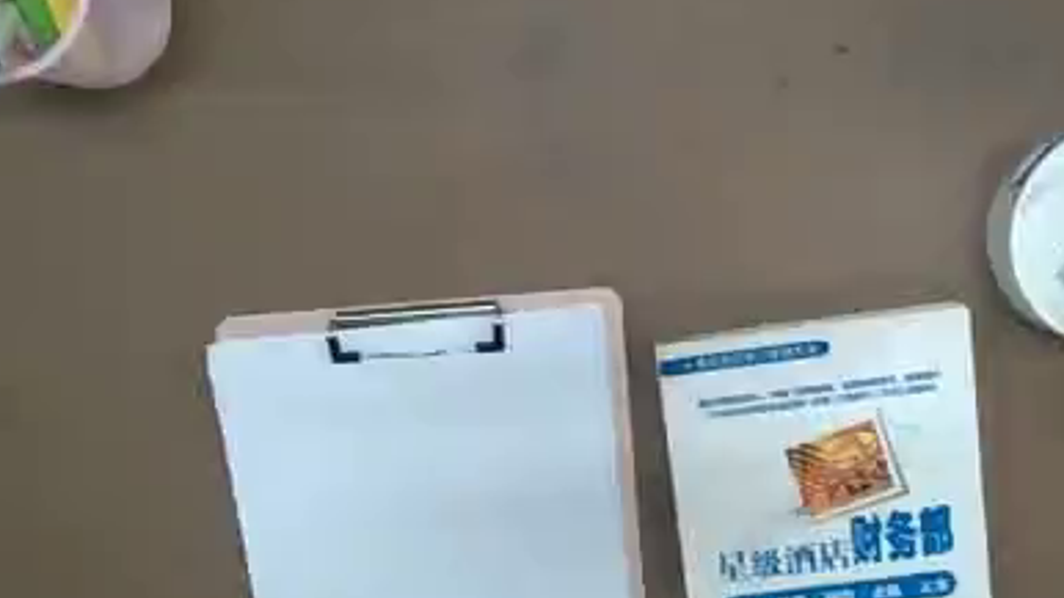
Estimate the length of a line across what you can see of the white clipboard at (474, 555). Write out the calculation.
True size ≈ 22.4 cm
Edge pixels: (248, 574), (638, 543)
Apparent size = √((638 − 248)² + (574 − 543)²) = 391 px
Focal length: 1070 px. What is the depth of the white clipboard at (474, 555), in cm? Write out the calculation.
Distance = focal length × true size / apparent size = 1070 × 22.4 / 391 = 61.3 cm
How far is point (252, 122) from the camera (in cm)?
56.6
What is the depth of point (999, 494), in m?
0.606
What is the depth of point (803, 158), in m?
0.570
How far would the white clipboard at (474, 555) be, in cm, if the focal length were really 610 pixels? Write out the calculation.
Distance = focal length × true size / apparent size = 610 × 22.4 / 391 = 34.9 cm
